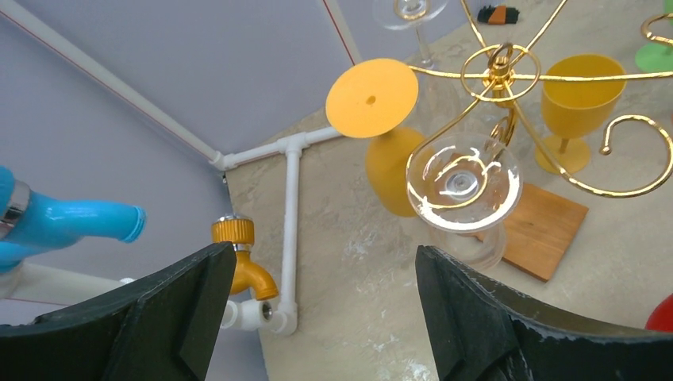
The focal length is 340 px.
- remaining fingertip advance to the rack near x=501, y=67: 15.9 cm.
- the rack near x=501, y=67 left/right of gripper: Right.
